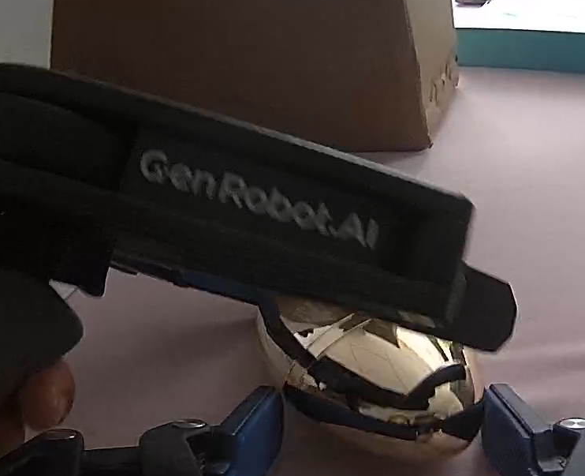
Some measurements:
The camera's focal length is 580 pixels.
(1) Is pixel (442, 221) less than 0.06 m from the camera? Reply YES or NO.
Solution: NO
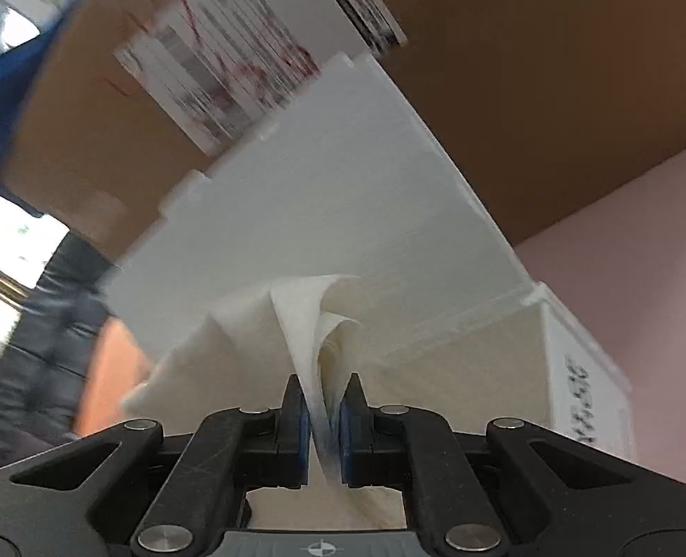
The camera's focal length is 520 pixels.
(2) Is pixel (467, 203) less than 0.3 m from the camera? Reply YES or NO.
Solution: YES
